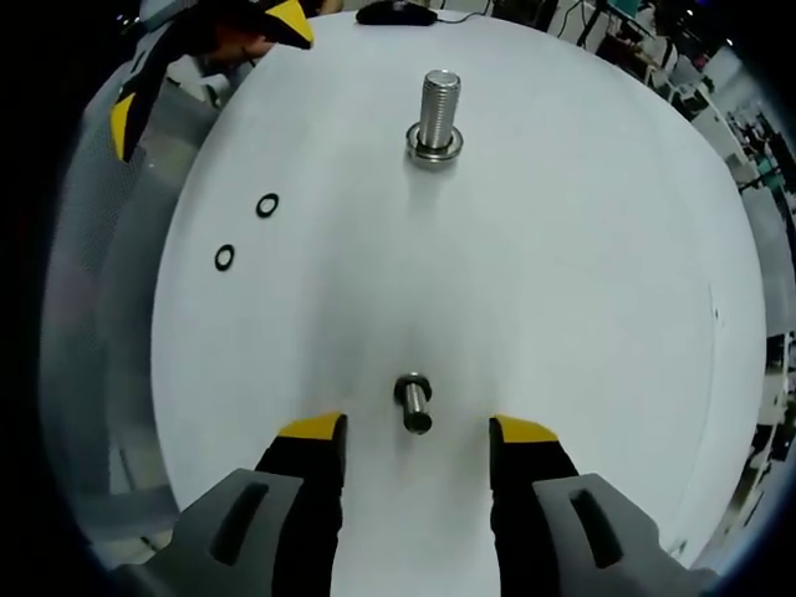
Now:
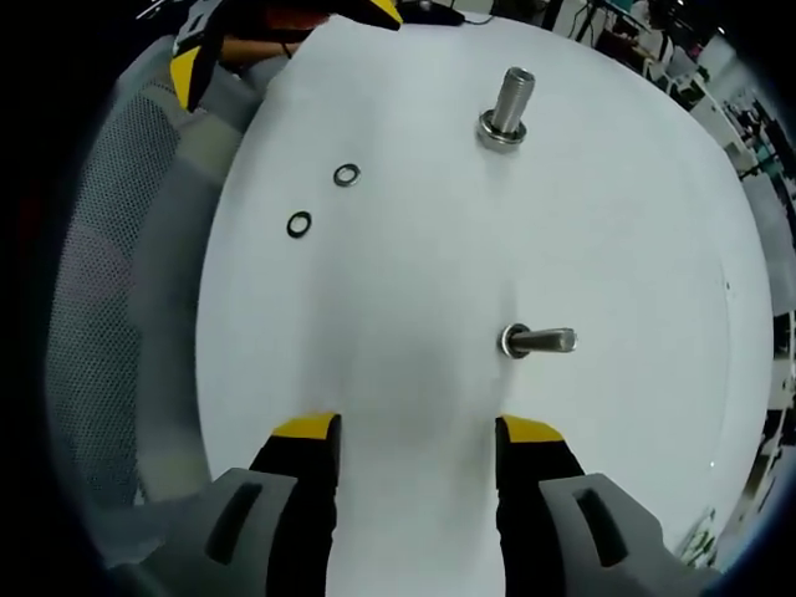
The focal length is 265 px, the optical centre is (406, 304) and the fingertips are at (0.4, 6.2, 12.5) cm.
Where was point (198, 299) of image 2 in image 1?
[154, 319]
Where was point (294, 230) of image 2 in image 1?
[220, 263]
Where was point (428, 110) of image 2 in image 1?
[362, 126]
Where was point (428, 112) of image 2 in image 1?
[361, 129]
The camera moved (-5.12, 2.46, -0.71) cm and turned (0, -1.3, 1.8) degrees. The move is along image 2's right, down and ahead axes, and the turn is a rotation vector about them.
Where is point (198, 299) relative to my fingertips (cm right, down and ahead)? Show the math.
Match in image 1: (154, 319)
Lens distortion: too large to triangulate
Estimated depth ≈ 16.6 cm
Right of the camera ≈ -16.8 cm
Down from the camera ≈ -0.5 cm
Offset = (right, down, depth) - fingertips = (-16.8, -0.5, 16.6) - (0.4, 6.2, 12.5) = (-17.2, -6.7, 4.1) cm
Between the fingers? no
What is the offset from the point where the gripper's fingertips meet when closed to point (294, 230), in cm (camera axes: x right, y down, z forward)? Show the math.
Match in image 1: (220, 263)
Lens distortion: too large to triangulate
Estimated depth ≈ 15.7 cm
Right of the camera ≈ -7.3 cm
Down from the camera ≈ -4.9 cm
Offset = (right, down, depth) - fingertips = (-7.3, -4.9, 15.7) - (0.4, 6.2, 12.5) = (-7.7, -11.1, 3.2) cm
Between the fingers? no
